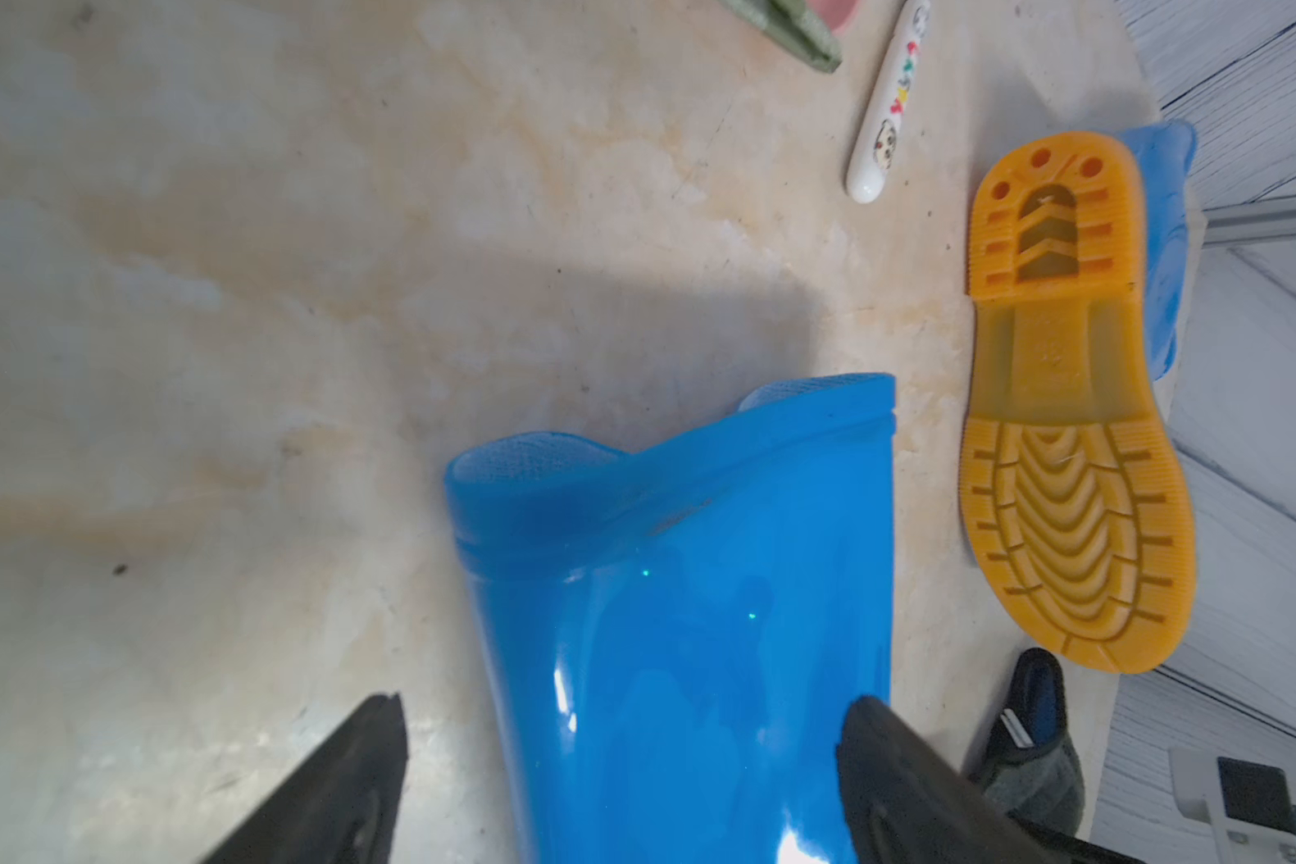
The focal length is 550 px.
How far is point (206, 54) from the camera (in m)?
0.10
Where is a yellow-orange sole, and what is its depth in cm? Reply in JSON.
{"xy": [1076, 513], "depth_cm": 24.8}
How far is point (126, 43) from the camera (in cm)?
9.2
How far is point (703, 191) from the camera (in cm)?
17.0
